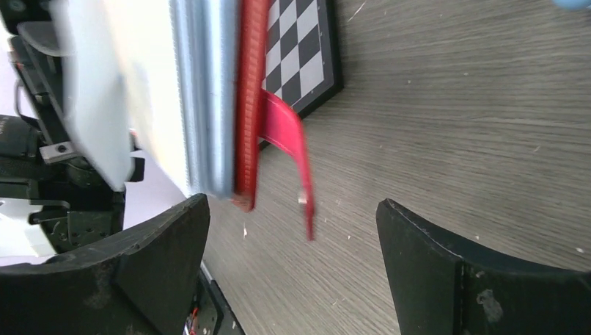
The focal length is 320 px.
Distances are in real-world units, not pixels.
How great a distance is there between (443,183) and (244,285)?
28.5 centimetres

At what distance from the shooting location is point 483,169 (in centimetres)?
18.2

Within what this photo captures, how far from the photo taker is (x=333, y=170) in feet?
0.960

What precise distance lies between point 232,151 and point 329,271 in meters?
0.179

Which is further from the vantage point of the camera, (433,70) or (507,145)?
(433,70)

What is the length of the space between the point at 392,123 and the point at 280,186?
0.163 metres

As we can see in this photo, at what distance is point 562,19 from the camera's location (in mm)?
162

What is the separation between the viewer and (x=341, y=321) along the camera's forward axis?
0.250 metres

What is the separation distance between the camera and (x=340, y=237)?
269 millimetres

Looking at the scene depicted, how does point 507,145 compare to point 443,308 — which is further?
point 507,145

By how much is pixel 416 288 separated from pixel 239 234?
35.6 cm

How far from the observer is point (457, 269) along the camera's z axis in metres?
0.074

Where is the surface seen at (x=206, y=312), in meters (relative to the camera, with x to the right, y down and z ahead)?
(-0.128, 0.208, 0.455)

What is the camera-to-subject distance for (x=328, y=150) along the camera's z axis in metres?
0.305

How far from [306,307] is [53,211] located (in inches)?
9.93

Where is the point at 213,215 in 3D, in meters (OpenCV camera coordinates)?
(-0.136, 0.080, 0.529)

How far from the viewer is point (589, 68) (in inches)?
5.87

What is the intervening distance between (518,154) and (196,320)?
1.561 feet

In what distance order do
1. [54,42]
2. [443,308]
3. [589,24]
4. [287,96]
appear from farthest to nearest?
[287,96]
[54,42]
[589,24]
[443,308]

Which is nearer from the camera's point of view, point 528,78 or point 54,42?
point 528,78

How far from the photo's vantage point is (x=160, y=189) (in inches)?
28.96

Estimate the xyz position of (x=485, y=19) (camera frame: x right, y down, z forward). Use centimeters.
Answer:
(12.0, -9.3, 19.7)

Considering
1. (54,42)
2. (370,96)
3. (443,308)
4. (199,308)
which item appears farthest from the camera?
(199,308)
